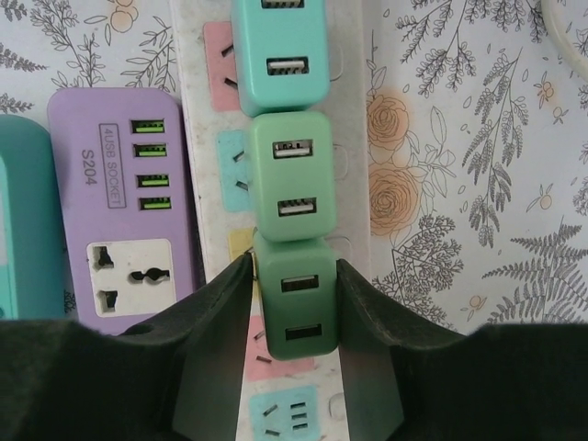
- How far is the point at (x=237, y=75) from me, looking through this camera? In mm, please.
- 129 mm
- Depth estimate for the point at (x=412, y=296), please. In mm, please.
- 215 mm
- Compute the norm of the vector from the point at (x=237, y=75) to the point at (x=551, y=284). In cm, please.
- 23.2 cm
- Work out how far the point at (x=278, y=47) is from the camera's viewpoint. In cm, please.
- 10.4 cm
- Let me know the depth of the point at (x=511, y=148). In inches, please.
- 8.1 in
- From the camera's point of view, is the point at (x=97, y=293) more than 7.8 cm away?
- Yes
